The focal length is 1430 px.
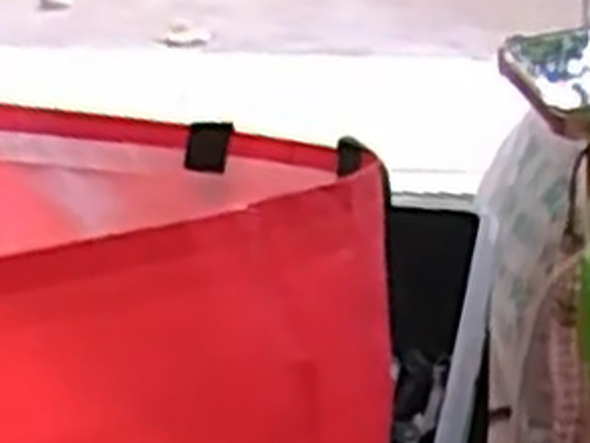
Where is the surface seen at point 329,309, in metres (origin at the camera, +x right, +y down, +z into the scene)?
(0.016, 0.042, 0.682)

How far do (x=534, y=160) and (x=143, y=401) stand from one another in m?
0.64

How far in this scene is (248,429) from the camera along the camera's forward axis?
2.168ft

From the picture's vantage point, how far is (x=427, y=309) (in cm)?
109.2

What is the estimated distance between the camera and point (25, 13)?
84.36 inches

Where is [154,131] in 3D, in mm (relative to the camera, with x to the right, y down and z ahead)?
(-80, -51, 829)

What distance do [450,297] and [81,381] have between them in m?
0.50

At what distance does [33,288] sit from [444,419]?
32.9cm

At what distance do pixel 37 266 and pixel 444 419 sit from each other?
0.33 metres

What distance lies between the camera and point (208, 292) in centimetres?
65.1

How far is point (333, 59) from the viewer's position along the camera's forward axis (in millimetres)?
2047

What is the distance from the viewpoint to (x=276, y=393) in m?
0.67

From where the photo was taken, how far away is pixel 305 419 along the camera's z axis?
0.68 metres

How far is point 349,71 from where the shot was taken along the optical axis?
2058 millimetres

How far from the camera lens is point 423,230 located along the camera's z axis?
3.402ft

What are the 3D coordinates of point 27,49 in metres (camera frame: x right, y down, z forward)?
(-0.378, -0.244, 2.095)
